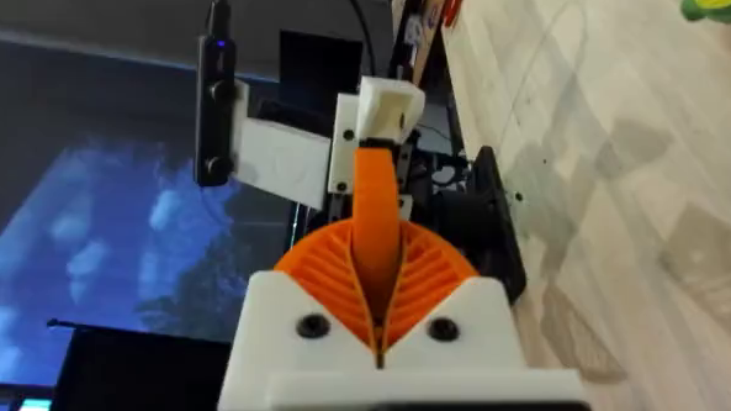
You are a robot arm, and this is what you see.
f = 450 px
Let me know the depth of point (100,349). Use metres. Point (100,349) sits about 1.48 m away.
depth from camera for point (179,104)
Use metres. Looks like 3.19 m.
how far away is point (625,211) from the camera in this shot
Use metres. Around 0.30 m.
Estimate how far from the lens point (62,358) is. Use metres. Around 2.20 m.
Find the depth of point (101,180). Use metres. It's 2.74 m away.
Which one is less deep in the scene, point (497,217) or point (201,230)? Looks like point (497,217).
